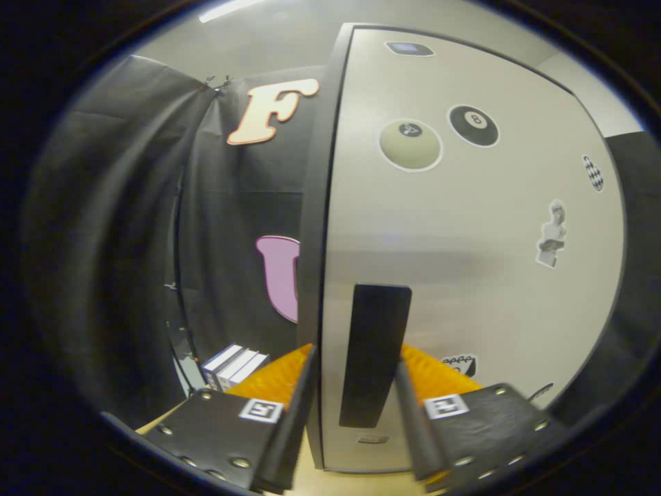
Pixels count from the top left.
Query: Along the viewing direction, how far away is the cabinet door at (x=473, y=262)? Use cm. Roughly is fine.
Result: 13 centimeters.
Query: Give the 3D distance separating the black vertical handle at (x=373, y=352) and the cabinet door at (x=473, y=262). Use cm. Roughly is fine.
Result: 9 centimeters.
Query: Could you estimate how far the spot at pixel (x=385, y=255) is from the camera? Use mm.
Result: 138 millimeters.
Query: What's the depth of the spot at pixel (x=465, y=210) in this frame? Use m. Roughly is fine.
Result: 0.13 meters.
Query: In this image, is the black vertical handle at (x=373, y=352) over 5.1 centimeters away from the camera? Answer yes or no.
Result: Yes.
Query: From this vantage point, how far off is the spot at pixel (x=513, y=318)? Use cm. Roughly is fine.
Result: 13 centimeters.
